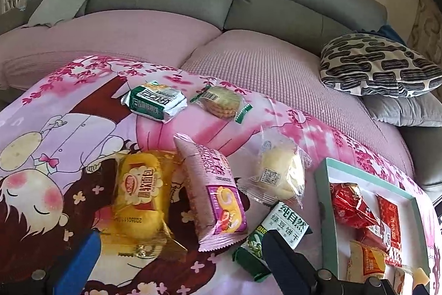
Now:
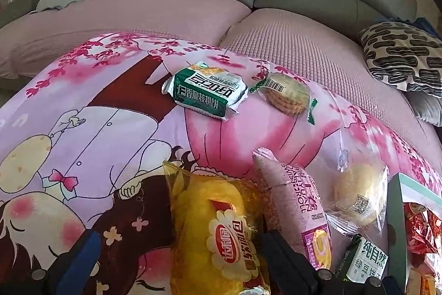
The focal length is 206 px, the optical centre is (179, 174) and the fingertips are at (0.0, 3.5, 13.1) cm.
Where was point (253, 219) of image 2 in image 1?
[170, 181]
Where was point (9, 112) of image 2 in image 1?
[8, 115]
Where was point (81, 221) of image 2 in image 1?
[59, 188]
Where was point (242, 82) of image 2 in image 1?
[181, 94]
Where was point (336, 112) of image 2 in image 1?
[271, 115]
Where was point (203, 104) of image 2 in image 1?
[149, 111]
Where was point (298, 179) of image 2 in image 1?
[207, 153]
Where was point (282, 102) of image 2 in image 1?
[216, 108]
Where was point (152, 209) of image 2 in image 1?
[106, 179]
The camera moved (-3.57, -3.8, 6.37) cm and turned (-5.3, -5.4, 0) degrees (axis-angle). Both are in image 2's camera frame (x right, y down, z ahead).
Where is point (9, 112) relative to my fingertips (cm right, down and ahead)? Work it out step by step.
Match in image 1: (8, 115)
Lens distortion: too large to triangulate
Depth by eye ≈ 18.6 cm
Right of the camera ≈ -21.7 cm
Down from the camera ≈ -7.9 cm
From the fingertips = (right, down, depth) − fingertips = (-21.7, -7.9, 18.6) − (0.0, 3.5, 13.1) = (-21.7, -11.4, 5.5) cm
Would the fingertips close on that exact spot? no
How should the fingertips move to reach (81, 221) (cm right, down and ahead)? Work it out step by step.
Match in image 1: (59, 188)
Lens distortion: noticeable, but triangulation still works here
With the camera's turn undone = (59, 188) rotated by (5.3, 5.4, 0) degrees = (84, 169)
Disparity in y = 169 − 221 = -52 px
Pixels from centre = 169 − 174 = -5 px
Depth = (focal length × move down − pixels from centre × move ahead) / disparity = (206 × (-3.8) − (-5) × 6.37) / (-52) = (-782.8 − (-31.85)) / (-52) = -750.95 / (-52) = 14.4 cm
Right of the camera ≈ -7.6 cm
Down from the camera ≈ 3.6 cm
From the fingertips = (right, down, depth) − fingertips = (-7.6, 3.6, 14.4) − (0.0, 3.5, 13.1) = (-7.6, 0.1, 1.3) cm
Would the fingertips close on that exact spot? no
